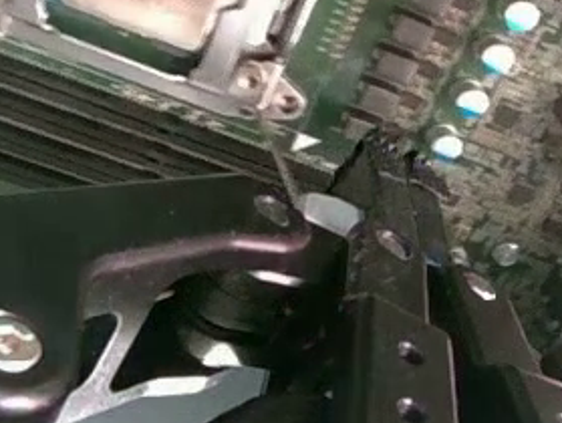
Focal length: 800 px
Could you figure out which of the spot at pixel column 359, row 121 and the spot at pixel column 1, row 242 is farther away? It's the spot at pixel column 359, row 121.
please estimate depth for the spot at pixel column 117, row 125 It's about 230 mm away.
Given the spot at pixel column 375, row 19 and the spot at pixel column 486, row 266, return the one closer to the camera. That's the spot at pixel column 375, row 19.
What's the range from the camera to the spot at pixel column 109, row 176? Its depth is about 239 mm.
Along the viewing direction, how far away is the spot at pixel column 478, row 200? Estimated at 239 mm.
